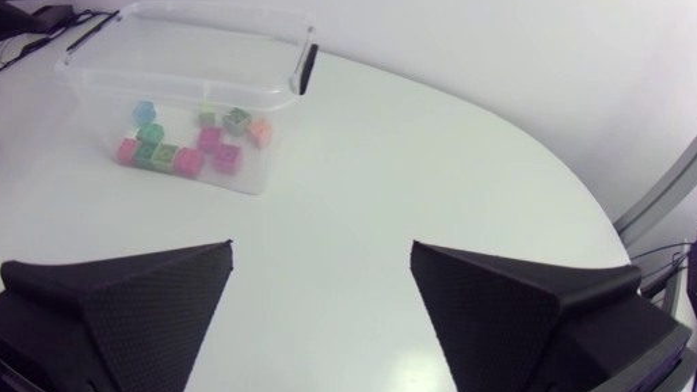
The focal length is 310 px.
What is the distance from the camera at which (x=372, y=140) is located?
479 millimetres

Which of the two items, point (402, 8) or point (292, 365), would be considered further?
point (402, 8)

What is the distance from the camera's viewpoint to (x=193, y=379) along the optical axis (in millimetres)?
235

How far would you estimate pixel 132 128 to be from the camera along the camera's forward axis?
282mm

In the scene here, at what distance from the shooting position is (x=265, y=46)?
35.8cm

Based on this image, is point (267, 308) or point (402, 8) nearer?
point (267, 308)

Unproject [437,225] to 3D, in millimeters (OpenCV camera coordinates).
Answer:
(121, 42, 410)

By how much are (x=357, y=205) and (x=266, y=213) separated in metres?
0.117

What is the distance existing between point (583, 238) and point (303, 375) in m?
0.539

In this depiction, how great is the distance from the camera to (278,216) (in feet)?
1.200

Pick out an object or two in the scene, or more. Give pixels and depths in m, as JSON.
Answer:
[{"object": "container", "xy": [182, 21], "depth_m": 0.325}]

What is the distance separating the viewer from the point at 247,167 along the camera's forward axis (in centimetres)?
32.0

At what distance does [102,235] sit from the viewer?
287mm

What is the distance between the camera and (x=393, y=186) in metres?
0.433

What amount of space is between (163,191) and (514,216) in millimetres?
520

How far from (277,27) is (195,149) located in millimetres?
182

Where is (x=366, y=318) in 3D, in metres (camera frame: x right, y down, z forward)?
(0.021, 0.133, 0.317)

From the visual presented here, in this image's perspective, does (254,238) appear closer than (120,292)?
No
